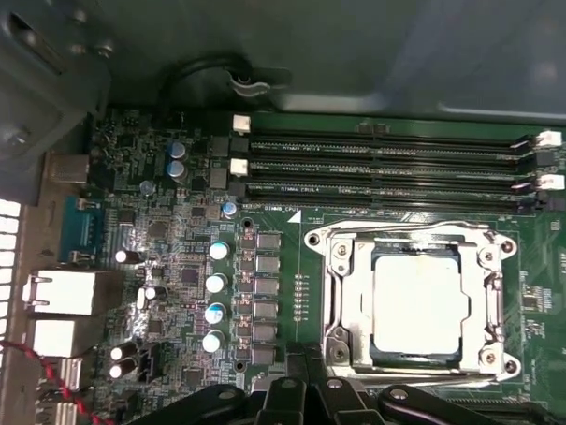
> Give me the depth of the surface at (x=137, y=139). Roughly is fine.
184 mm.
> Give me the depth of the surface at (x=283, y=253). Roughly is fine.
177 mm.
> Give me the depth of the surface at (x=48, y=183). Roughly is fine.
154 mm.
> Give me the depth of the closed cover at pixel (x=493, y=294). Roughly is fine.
170 mm.
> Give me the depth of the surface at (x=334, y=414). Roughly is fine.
93 mm.
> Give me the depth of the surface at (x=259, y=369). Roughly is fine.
170 mm.
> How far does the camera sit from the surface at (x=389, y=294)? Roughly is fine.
167 mm.
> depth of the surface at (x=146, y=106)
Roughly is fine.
186 mm.
